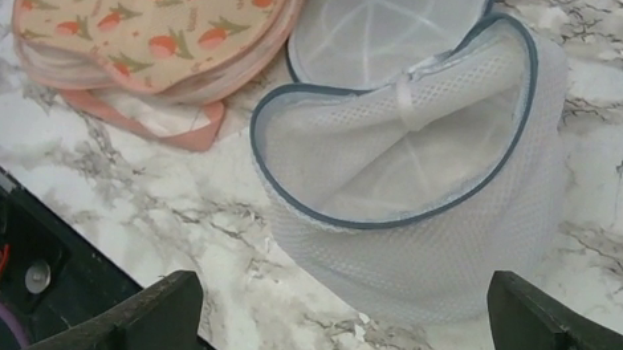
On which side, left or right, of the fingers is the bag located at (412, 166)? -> right
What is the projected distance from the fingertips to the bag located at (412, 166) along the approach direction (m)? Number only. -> 0.192
